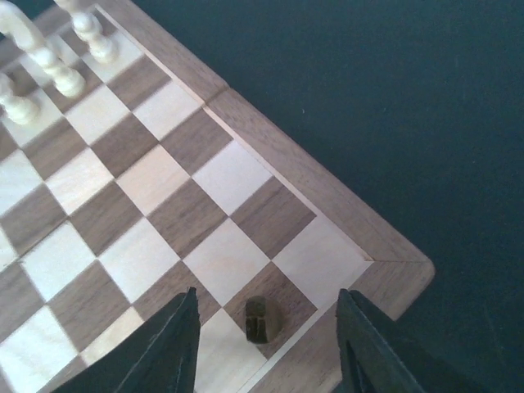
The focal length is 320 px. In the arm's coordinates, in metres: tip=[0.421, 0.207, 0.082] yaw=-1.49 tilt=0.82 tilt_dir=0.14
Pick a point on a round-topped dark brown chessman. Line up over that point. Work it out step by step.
Round-topped dark brown chessman: at (264, 319)
Where the gripper would land: (270, 310)
Error right in the image ~ -0.002 m
Error up in the image ~ -0.004 m
Image right, in the arm's axes = (cos(yaw), sin(yaw)) = (cos(-1.49), sin(-1.49)) = (0.081, -0.997)
Image up, in the arm's axes = (-sin(yaw), cos(yaw)) = (0.997, 0.081)
Move = error right * image right + error up * image up = -0.002 * (0.081, -0.997) + (-0.004) * (0.997, 0.081) = (-0.004, 0.002) m
New position = tip + move = (0.421, 0.207) + (-0.004, 0.002) = (0.417, 0.209) m
Distance to move = sqrt((-0.004)**2 + 0.002**2) = 0.004 m
Lined up before moving (within 0.02 m)? 0.004 < 0.02, so yes
